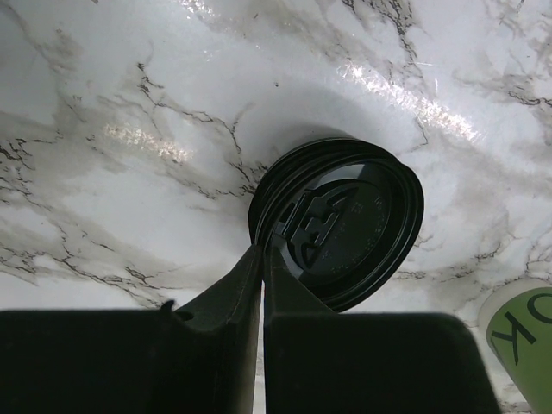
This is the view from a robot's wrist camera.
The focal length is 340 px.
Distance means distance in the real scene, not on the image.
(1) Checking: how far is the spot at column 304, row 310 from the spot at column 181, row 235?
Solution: 14.2cm
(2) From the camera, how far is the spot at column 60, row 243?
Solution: 19.9cm
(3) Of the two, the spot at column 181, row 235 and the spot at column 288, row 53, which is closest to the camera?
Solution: the spot at column 288, row 53
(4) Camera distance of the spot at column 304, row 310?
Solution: 7.8cm
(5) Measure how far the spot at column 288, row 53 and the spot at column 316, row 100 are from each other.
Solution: 2.8cm
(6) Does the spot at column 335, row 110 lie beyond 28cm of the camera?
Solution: no
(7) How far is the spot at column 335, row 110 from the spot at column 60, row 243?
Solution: 17.7cm
